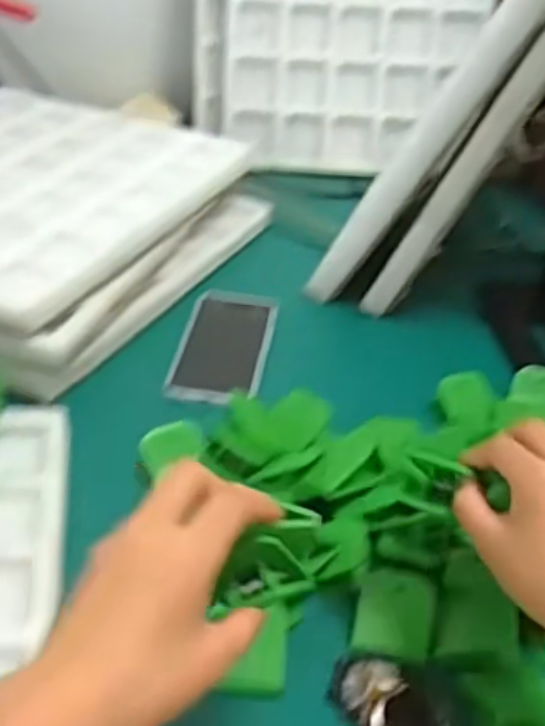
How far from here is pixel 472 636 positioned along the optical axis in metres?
0.53

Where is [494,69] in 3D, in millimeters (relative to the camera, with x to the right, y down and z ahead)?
(186, -245, 710)

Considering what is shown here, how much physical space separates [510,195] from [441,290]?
33.3 centimetres

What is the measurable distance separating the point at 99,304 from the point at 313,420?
222 millimetres

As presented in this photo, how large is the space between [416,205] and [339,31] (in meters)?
0.44

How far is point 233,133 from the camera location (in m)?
1.16

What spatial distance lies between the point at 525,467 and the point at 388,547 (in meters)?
0.17

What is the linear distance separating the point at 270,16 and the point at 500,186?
380 millimetres

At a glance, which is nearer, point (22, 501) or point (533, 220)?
point (22, 501)

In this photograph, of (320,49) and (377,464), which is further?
(320,49)

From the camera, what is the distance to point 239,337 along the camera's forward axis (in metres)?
0.79

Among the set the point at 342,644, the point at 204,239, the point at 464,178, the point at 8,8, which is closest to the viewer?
the point at 342,644

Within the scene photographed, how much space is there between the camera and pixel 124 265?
78.6cm

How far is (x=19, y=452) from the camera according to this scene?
0.60 metres

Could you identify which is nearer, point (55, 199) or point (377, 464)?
point (377, 464)

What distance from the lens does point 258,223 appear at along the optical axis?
992mm

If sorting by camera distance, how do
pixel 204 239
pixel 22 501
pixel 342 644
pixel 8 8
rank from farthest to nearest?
pixel 8 8 → pixel 204 239 → pixel 22 501 → pixel 342 644

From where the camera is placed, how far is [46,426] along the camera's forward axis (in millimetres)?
622

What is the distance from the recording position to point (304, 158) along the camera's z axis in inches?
45.94

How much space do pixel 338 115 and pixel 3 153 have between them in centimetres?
47.3

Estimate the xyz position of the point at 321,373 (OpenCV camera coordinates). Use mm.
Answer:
(50, 12, 838)

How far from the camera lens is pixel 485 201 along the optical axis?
1.11 meters

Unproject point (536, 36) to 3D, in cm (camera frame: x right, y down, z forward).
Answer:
(21.2, -26.1, 68.0)
